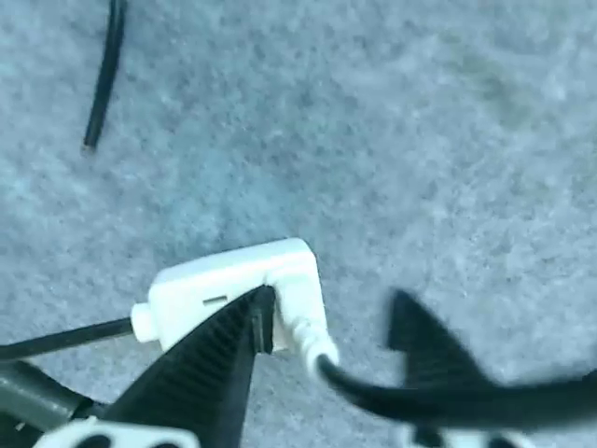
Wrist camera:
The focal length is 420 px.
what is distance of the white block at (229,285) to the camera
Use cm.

12 centimetres

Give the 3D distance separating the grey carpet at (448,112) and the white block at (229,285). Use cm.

8 centimetres

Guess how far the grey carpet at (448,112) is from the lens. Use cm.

12 centimetres

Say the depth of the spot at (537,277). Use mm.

139 millimetres

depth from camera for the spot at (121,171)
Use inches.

5 inches

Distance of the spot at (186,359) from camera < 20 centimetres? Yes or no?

yes

